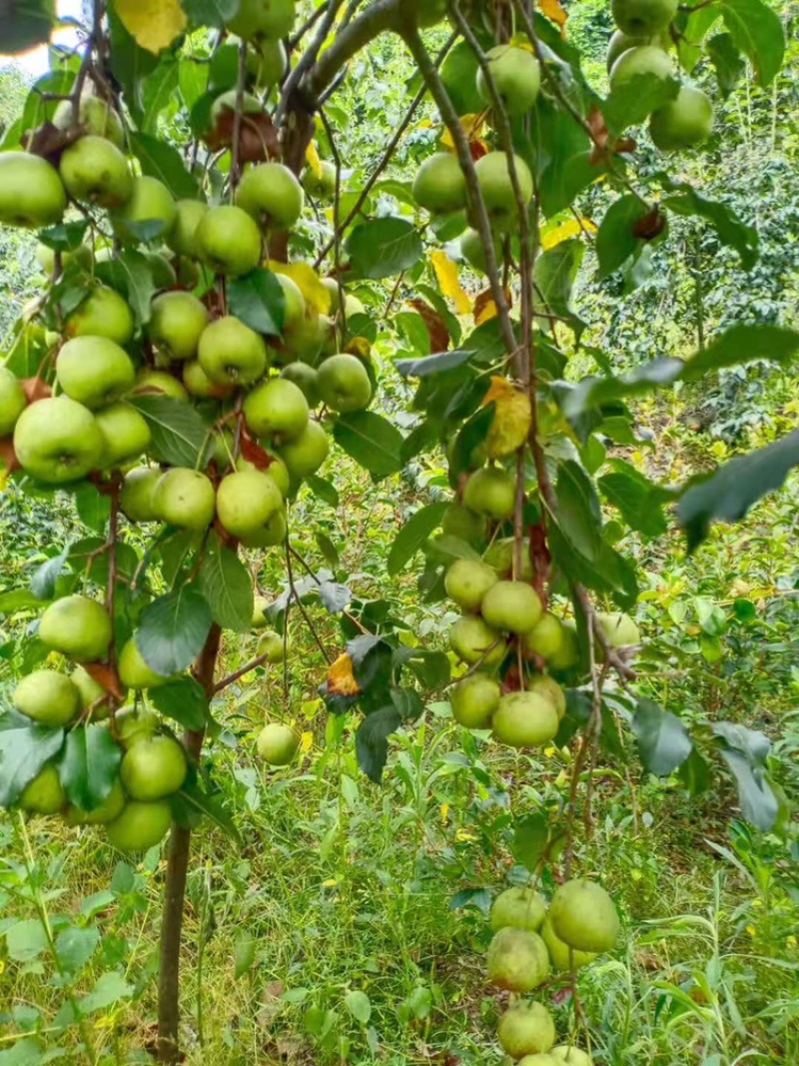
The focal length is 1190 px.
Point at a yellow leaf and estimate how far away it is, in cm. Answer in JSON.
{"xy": [449, 282], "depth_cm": 113.6}
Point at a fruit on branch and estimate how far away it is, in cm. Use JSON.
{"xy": [58, 441], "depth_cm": 77.7}
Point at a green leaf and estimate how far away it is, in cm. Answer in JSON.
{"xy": [226, 586], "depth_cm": 87.4}
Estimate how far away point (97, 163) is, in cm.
78.9
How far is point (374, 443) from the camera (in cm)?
105.1
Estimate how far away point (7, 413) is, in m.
0.812
